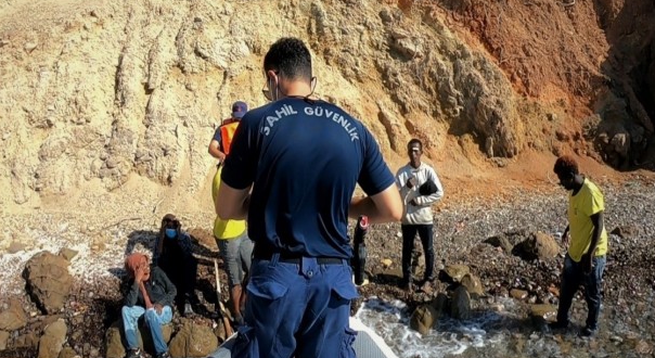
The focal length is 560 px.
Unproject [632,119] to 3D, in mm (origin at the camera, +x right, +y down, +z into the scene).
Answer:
(6052, -1172, 11087)

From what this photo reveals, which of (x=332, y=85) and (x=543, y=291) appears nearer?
(x=543, y=291)

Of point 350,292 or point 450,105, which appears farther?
point 450,105

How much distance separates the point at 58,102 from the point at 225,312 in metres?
5.31

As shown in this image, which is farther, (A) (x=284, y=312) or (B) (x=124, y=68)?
(B) (x=124, y=68)

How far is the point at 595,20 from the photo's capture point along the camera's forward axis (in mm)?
11967

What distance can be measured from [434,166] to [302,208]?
846cm

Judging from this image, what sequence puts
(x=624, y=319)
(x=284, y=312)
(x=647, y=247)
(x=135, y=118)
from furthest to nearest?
(x=135, y=118) > (x=647, y=247) > (x=624, y=319) > (x=284, y=312)

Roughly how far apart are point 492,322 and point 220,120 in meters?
5.84

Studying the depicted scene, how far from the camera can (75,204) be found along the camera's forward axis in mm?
9024

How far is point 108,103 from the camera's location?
982 centimetres

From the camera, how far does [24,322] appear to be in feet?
22.3

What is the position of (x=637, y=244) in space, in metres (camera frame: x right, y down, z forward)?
(4.48, 0.95, 8.09)

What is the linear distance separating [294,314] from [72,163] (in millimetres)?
8219

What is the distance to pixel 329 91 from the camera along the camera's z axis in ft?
34.6

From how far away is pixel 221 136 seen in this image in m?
6.08

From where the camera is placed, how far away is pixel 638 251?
25.9 feet

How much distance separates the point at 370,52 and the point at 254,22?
2302 millimetres

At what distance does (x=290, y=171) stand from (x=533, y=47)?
10497 mm

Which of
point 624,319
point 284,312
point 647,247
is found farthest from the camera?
point 647,247

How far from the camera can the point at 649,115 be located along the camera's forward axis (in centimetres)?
1139

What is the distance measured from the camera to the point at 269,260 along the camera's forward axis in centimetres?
234

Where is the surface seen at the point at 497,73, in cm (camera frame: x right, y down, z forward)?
(329, -205, 1083)
